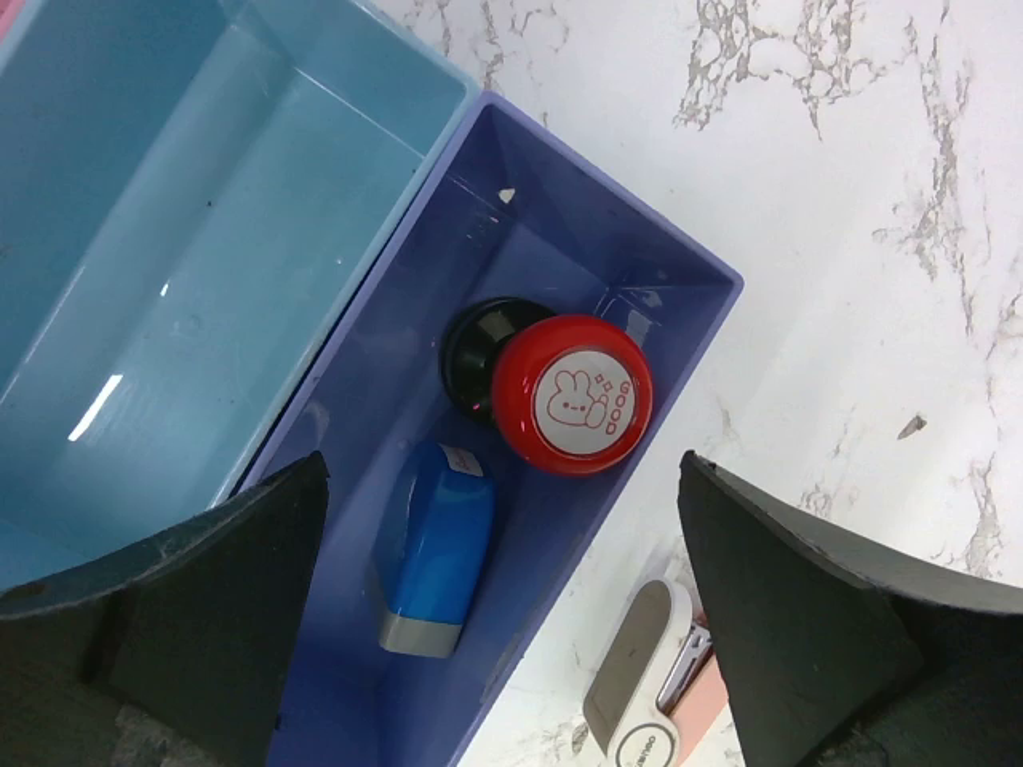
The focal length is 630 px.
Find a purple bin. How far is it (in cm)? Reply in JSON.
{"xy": [528, 192], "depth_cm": 17.2}
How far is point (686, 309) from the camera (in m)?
0.16
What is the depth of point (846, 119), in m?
0.22
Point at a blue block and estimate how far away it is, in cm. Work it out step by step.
Location: (435, 552)
Edges: (399, 650), (459, 450)
Apparent size = sqrt((459 - 399)^2 + (650 - 450)^2) = 209 px
Actual size ≈ 5.6 cm
Distance from the camera = focal length * actual size / apparent size = 630 * 5.6 / 209 = 16.9 cm
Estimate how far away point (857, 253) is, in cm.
23.1
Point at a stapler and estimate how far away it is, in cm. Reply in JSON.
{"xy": [632, 687], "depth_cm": 20.6}
